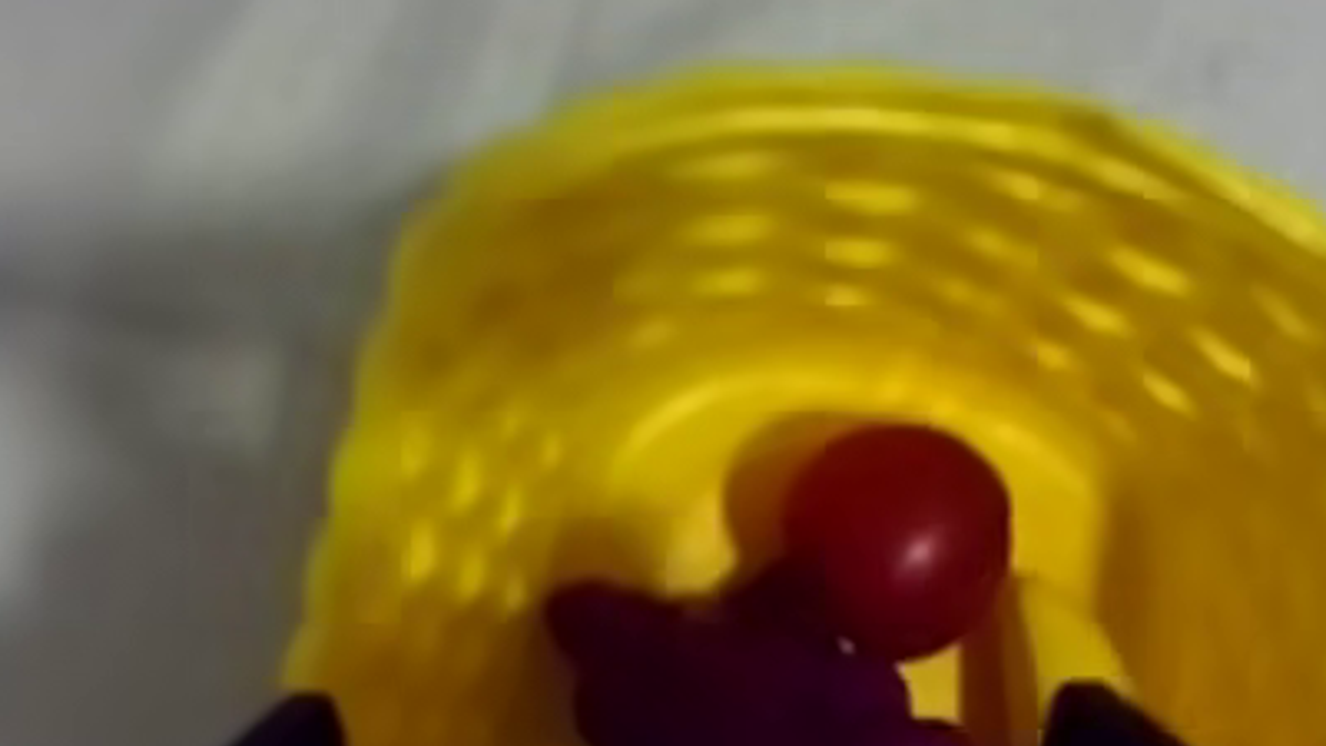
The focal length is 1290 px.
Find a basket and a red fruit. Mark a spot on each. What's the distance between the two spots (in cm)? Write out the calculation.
Basket: pixel (1211, 373), depth: about 23.8 cm
Red fruit: pixel (896, 532), depth: about 26.0 cm
Gap in the image plane: about 6.9 cm
Depth gap = 26.0 - 23.8 = 2.2 cm
Total distance = sqrt(gap in the image plane^2 + depth gap^2) = sqrt(6.9^2 + 2.2^2) = 7.2 cm
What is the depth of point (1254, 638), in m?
0.241
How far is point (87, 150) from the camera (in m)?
0.313
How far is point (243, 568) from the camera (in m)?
0.292
